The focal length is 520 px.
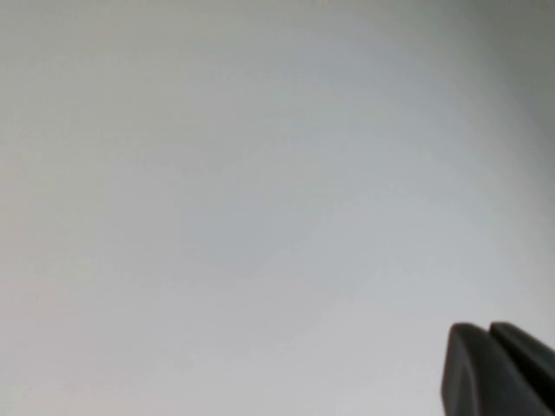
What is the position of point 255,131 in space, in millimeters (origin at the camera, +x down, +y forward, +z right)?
(-90, 534, -20)

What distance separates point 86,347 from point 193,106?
0.242m

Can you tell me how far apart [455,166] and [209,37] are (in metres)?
0.320

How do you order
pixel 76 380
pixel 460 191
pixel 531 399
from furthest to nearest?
1. pixel 460 191
2. pixel 76 380
3. pixel 531 399

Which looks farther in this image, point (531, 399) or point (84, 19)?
point (84, 19)

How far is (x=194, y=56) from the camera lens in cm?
52.0

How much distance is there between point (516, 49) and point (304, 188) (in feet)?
1.234

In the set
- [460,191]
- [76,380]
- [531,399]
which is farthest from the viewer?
[460,191]

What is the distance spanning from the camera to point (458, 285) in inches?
23.69

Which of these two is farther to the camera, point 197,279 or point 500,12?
point 500,12

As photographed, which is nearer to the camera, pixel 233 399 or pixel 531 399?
pixel 531 399

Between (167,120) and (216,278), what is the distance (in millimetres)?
156

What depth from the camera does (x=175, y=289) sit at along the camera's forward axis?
47.9 cm

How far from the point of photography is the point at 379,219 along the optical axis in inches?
22.67

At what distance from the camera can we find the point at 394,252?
0.577m

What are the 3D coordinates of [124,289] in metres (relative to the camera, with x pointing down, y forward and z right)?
(0.061, 0.463, -0.132)

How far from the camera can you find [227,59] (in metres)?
0.534

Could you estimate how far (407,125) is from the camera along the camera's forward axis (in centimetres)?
61.2

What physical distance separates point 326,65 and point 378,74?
0.227 ft

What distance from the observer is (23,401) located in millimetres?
420

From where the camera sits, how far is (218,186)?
50.9cm

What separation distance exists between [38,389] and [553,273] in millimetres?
588

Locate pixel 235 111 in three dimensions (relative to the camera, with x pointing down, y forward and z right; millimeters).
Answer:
(-109, 528, -40)
